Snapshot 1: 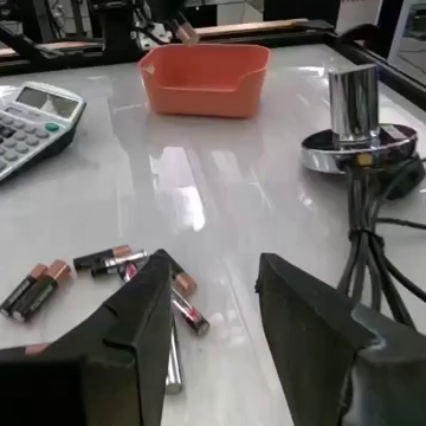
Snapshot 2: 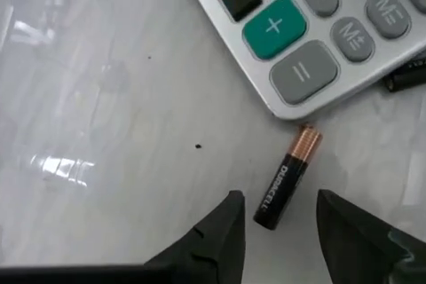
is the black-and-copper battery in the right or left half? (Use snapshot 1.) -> Left.
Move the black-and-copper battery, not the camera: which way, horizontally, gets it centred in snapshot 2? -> Left.
